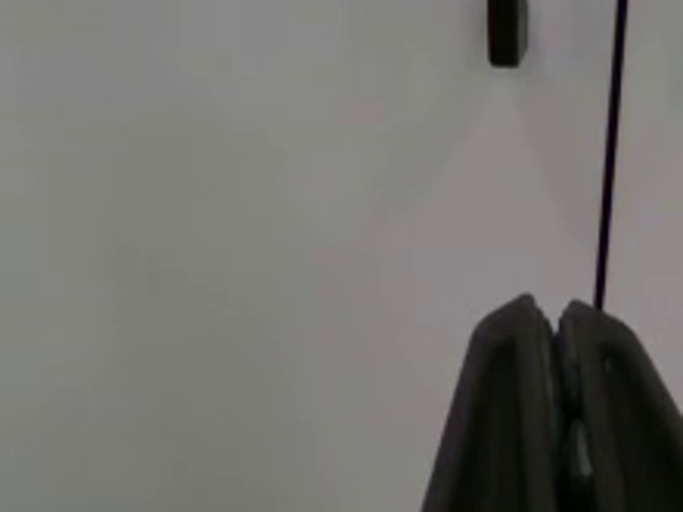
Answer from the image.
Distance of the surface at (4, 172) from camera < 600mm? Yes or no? Yes.
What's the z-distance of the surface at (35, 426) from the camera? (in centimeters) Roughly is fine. 58cm.
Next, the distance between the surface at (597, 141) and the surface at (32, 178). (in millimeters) 250mm.
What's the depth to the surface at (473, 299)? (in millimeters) 442mm.
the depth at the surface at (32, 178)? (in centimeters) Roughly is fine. 48cm.
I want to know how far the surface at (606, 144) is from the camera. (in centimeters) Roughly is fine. 38cm.
